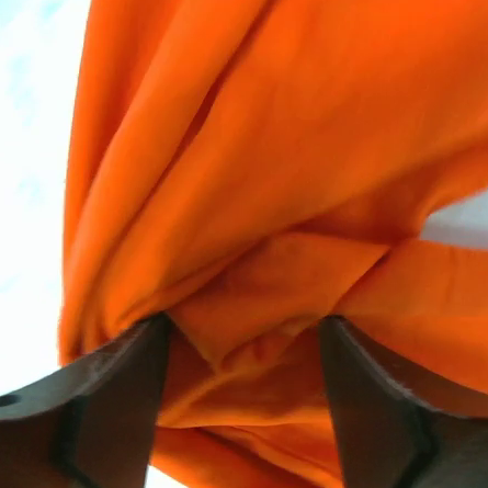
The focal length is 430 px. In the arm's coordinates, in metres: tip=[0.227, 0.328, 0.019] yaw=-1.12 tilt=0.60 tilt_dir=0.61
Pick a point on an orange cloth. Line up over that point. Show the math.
Orange cloth: at (270, 145)
Spot straight below the gripper: (242, 318)
Offset right in the image ≈ 0.010 m
Offset up in the image ≈ 0.059 m
Image right, in the arm's axes = (cos(yaw), sin(yaw)) = (cos(-1.12), sin(-1.12)) = (0.436, -0.900)
Image up, in the arm's axes = (-sin(yaw), cos(yaw)) = (0.900, 0.436)
Move = offset right * image right + offset up * image up = 0.010 * (0.436, -0.900) + 0.059 * (0.900, 0.436) = (0.057, 0.017) m
New position = tip + move = (0.227, 0.328) + (0.057, 0.017) = (0.284, 0.345) m
Distance to move = sqrt(0.057^2 + 0.017^2) = 0.059 m
Already lined up (within 0.02 m)? 0.059 >= 0.02, so no
